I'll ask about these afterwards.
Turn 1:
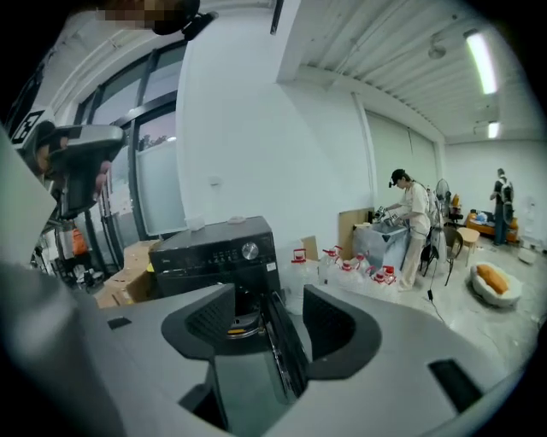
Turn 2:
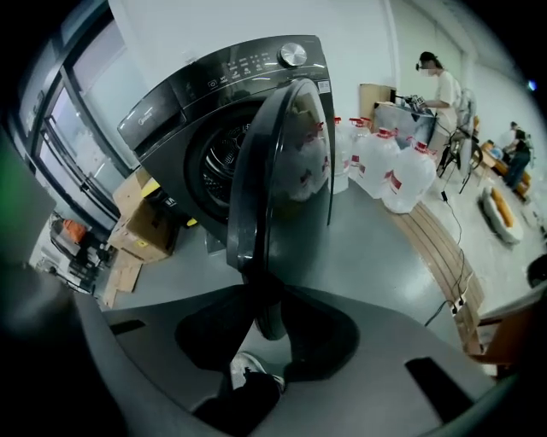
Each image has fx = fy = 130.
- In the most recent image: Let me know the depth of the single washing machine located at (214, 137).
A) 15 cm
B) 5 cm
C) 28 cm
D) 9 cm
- C)
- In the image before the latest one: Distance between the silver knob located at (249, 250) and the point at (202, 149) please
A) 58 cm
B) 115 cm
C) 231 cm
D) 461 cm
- B)
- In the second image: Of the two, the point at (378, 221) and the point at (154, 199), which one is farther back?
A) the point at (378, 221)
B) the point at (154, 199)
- B)
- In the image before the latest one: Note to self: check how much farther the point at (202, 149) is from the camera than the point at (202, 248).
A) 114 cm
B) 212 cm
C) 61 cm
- C)
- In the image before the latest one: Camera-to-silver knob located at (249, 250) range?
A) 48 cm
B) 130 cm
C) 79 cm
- A)
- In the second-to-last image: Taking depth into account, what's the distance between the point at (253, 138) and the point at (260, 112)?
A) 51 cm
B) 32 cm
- B)
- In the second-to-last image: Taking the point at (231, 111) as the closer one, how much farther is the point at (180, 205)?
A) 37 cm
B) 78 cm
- A)
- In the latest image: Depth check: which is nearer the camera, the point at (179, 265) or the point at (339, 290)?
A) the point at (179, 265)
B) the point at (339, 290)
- B)
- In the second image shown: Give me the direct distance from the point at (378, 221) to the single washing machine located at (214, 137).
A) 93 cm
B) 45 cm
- A)
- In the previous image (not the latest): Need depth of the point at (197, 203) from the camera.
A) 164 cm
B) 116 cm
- B)
